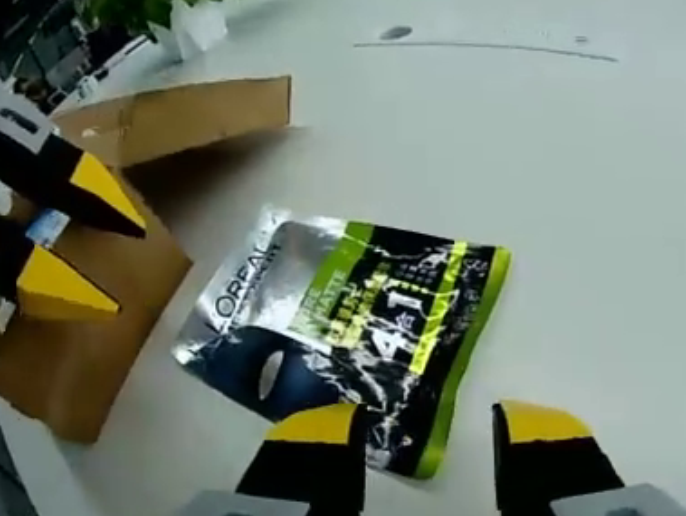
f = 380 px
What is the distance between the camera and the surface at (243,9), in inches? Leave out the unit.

31.4

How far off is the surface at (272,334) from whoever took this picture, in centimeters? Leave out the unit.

19.8

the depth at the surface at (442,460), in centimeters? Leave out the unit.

13.7

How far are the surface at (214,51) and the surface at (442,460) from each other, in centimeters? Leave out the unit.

70.7

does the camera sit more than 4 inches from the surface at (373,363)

yep

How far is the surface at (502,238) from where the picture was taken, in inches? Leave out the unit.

7.4

